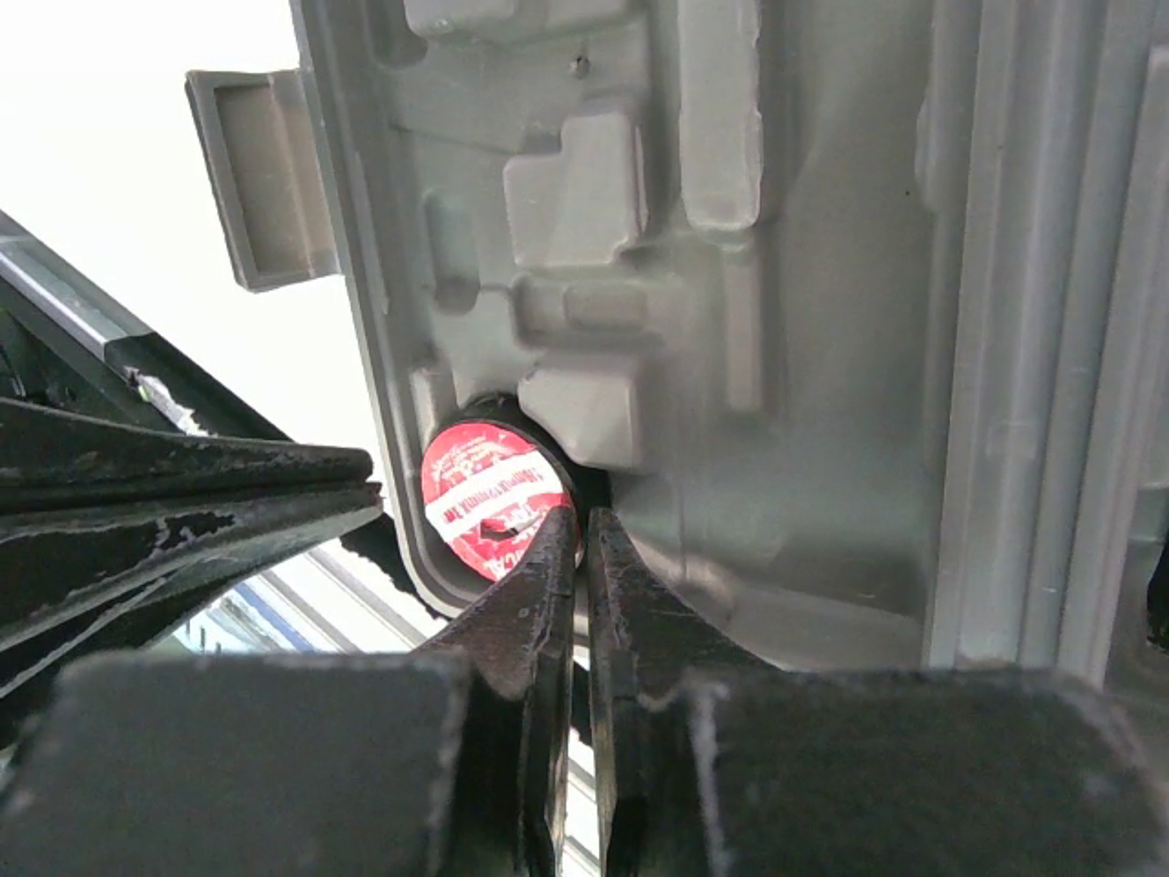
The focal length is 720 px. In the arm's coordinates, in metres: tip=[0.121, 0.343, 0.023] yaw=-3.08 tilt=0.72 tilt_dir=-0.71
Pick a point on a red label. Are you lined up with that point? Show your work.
Red label: pixel (494, 488)
Spot straight below the gripper: (581, 518)
Gap right in the image ≈ -0.020 m
Gap up in the image ≈ 0.003 m
Image right, in the arm's axes = (cos(yaw), sin(yaw)) = (cos(-3.08), sin(-3.08)) = (-0.998, -0.062)
Image up, in the arm's axes = (-sin(yaw), cos(yaw)) = (0.062, -0.998)
Move = gap right × image right + gap up × image up = -0.020 × (-0.998, -0.062) + 0.003 × (0.062, -0.998) = (0.020, -0.002) m
Target = tip + move = (0.121, 0.343) + (0.020, -0.002) = (0.141, 0.341) m
Length of the move = √(0.020² + (-0.002)²) = 0.02010 m
Lined up (within 0.02 m)? 0.02010 ≥ 0.02, so no
